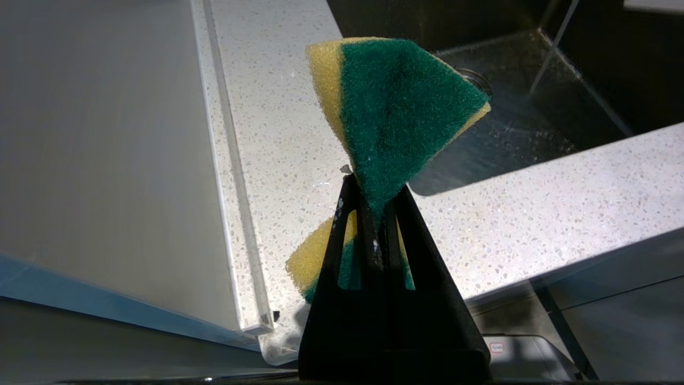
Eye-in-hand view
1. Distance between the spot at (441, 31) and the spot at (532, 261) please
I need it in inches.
Close to 21.3 in.
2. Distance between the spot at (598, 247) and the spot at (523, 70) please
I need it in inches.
Close to 20.9 in.
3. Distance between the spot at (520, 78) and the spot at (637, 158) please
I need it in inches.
Close to 16.6 in.
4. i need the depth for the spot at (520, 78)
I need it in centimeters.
Looks like 70.7 cm.
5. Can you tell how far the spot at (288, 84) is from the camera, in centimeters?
I'd estimate 41.6 cm.
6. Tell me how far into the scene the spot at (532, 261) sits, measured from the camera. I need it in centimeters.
I'd say 30.6 cm.
